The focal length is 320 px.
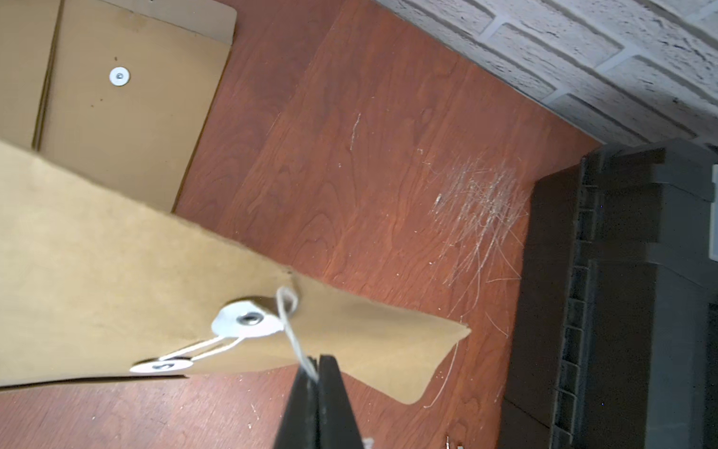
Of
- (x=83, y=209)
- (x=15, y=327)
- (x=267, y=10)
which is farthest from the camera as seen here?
(x=267, y=10)

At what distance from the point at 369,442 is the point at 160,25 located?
1.836 feet

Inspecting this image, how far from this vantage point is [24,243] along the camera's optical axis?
6.2 cm

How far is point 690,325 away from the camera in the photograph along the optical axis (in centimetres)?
30.2

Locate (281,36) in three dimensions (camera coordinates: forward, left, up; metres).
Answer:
(0.417, 0.108, 0.245)

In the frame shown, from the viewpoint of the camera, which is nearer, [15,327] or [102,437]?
[15,327]

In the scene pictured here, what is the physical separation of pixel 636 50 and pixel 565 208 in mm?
183

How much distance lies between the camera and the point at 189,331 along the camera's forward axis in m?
0.110

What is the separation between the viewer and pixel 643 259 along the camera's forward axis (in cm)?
30.9

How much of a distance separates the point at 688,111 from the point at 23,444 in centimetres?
85.2

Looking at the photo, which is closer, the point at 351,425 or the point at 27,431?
the point at 351,425

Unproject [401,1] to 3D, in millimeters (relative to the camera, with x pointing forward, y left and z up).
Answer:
(434, -58, 292)

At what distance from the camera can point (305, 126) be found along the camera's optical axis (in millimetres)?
415

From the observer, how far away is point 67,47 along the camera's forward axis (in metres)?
0.348

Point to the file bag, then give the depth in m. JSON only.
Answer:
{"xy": [29, 261], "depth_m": 0.066}

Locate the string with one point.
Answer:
[288,316]

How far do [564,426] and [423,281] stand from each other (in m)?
0.181

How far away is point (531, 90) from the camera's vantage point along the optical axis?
495mm

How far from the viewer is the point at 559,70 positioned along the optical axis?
449mm
